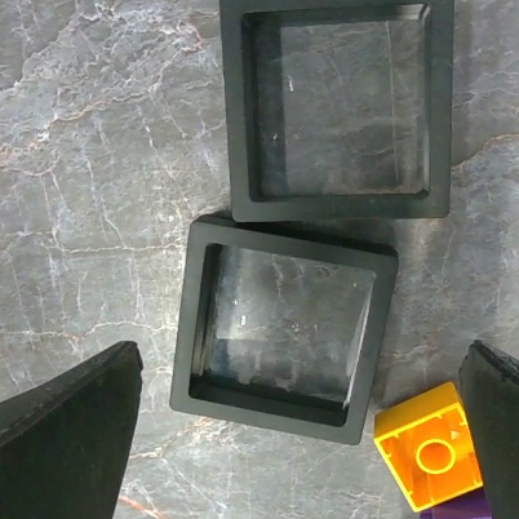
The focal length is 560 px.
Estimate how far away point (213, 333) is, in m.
0.21
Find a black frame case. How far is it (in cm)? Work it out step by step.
Location: (314, 13)
Edges: (226, 103), (450, 97)
Span in pixels = √((450 - 226)² + (103 - 97)²) = 224 px
True span ≈ 6.9 cm
Depth = focal length · true span / span in pixels = 560 · 6.9 / 224 = 17.2 cm
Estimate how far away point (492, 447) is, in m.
0.12
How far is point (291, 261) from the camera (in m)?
0.20
